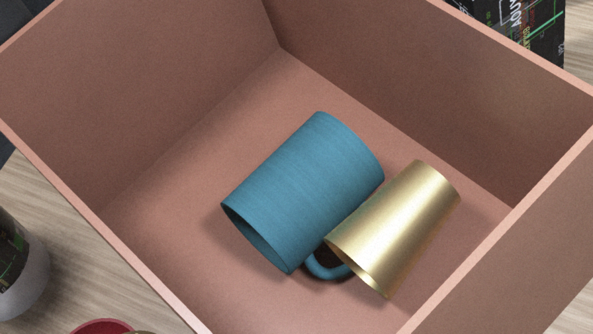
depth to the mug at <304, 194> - 680 mm.
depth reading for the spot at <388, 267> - 652 mm.
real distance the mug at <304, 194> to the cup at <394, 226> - 76 mm.
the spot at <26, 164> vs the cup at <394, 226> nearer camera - The cup at <394, 226>.
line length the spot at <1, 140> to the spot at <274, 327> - 1569 mm.
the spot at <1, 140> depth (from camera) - 2109 mm.
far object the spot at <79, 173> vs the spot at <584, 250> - The spot at <79, 173>.
